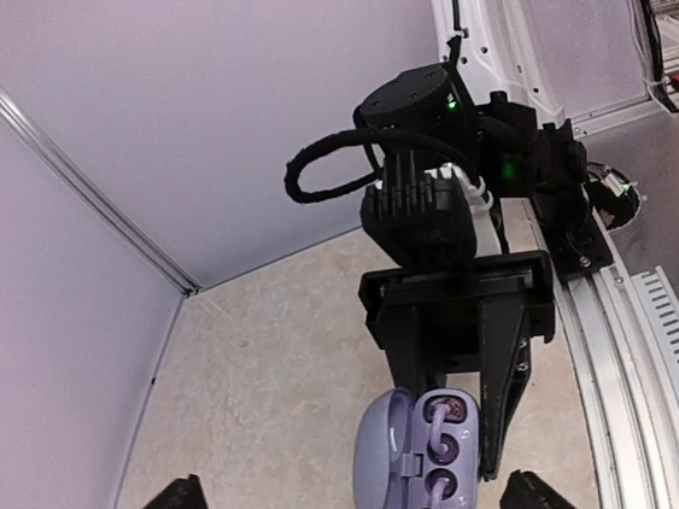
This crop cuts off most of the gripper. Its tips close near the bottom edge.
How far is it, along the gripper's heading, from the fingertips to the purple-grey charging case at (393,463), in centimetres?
4.6 centimeters
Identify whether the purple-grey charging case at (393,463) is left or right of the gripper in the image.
right
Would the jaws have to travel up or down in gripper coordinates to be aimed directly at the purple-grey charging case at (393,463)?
down
